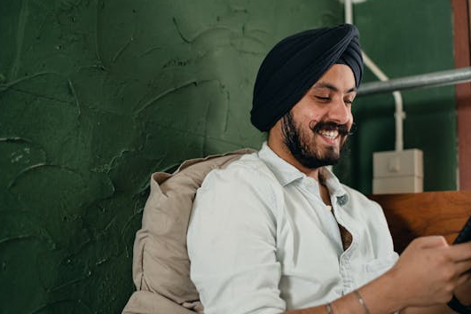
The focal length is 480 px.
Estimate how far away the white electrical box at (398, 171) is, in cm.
182.1
